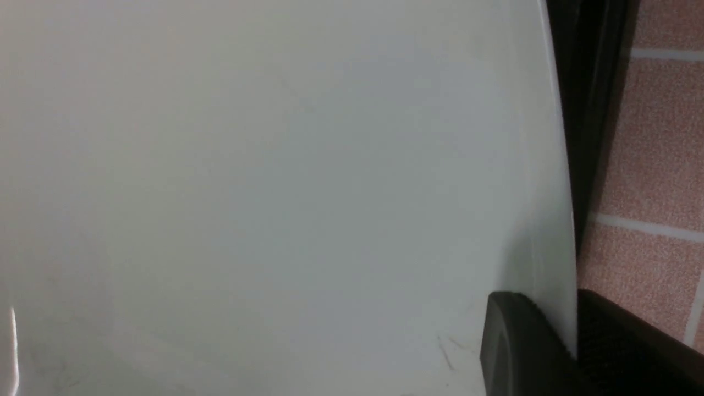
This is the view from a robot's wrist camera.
Tell me the distance from the camera to the surface at <148, 118>. Answer in cm. Leave out the unit.
19.6
Tell me the distance from the camera to the surface at <73, 27>. Answer in cm. Leave out the unit.
20.1
Tell me the distance from the camera to the surface at <58, 380>. Answer in cm. Leave out the unit.
22.3
Tell me the distance from the camera to the surface at <55, 320>. Answer in cm. Leave out the unit.
22.2
